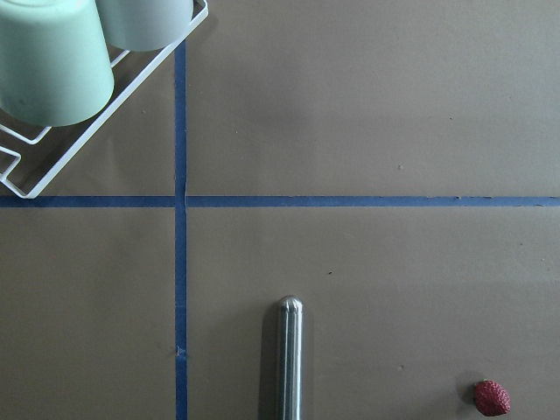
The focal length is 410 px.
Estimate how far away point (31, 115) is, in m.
0.249
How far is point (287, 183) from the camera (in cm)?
37.4
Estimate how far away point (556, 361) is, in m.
0.411
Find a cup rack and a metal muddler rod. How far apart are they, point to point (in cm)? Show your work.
Cup rack: pixel (36, 153), depth ≈ 34.3 cm
Metal muddler rod: pixel (290, 306), depth ≈ 35.9 cm
Gap in the image plane ≈ 25.3 cm
Depth gap = 35.9 - 34.3 = 1.6 cm
Straight-line distance = √(gap in the image plane² + depth gap²) = √(25.3² + 1.6²) = 25.4 cm
